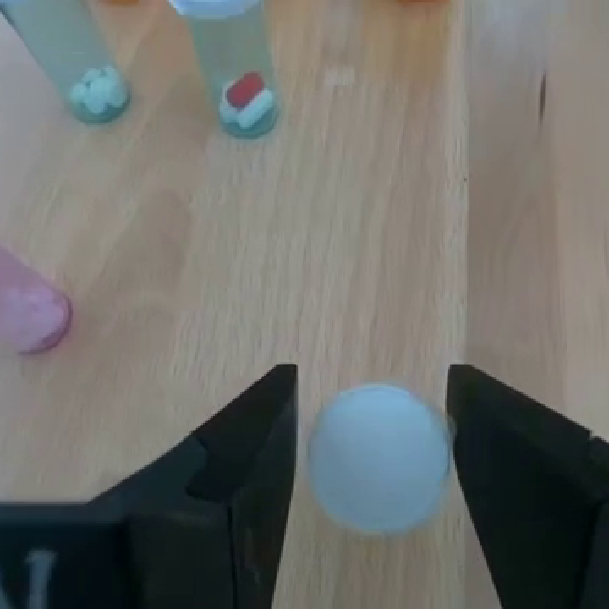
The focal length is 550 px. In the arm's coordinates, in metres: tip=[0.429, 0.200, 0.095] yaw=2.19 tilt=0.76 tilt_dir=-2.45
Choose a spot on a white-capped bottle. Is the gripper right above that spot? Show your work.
White-capped bottle: pixel (378, 459)
Where the gripper would land: (383, 394)
Offset right in the picture ≈ -0.002 m
Offset up in the picture ≈ -0.013 m
Picture right, in the arm's axes = (cos(yaw), sin(yaw)) = (cos(2.19), sin(2.19)) = (-0.580, 0.814)
Picture up, in the arm's axes = (-sin(yaw), cos(yaw)) = (-0.814, -0.580)
Move = offset right · picture right + offset up · picture up = -0.002 · (-0.580, 0.814) + (-0.013) · (-0.814, -0.580) = (0.012, 0.006) m
Target = tip + move = (0.429, 0.200) + (0.012, 0.006) = (0.441, 0.206) m
Distance to move = √(0.012² + 0.006²) = 0.013 m
Lined up (within 0.02 m)? 0.013 < 0.02, so yes
